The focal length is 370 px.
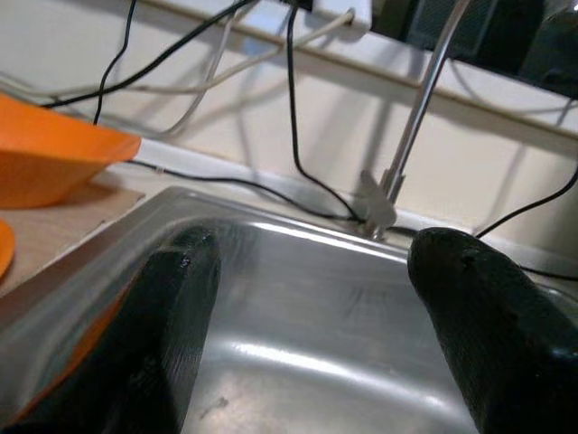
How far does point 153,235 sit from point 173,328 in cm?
26.3

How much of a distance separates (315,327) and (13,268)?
0.333 m

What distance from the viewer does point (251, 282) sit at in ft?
1.400

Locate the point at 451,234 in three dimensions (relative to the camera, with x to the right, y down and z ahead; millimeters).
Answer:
(40, 6, 88)

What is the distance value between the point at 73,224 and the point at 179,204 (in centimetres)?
12.7

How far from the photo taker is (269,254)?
0.425 m

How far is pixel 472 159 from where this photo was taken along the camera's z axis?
1.705 feet

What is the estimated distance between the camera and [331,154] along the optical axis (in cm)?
51.4

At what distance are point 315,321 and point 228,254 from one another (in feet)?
0.462

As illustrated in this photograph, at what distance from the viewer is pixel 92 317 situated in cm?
20.6

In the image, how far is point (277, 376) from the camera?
1.408 feet

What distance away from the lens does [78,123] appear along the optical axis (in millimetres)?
362

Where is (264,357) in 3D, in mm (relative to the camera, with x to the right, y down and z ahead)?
(-29, 178, 440)

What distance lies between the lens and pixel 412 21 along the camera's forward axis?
1.768 ft

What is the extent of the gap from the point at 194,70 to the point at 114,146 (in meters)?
0.189

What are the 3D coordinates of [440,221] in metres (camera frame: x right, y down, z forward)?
(0.229, 0.014, 0.542)

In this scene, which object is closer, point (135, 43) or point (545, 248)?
point (135, 43)

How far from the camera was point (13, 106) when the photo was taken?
0.350 m

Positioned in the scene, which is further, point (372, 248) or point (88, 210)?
point (372, 248)

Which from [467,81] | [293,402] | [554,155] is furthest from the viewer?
[554,155]

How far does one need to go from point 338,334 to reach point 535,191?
36.6 centimetres

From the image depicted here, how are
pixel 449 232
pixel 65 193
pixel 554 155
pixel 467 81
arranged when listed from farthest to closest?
pixel 554 155 > pixel 467 81 > pixel 65 193 > pixel 449 232

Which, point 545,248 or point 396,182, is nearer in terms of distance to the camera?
point 396,182
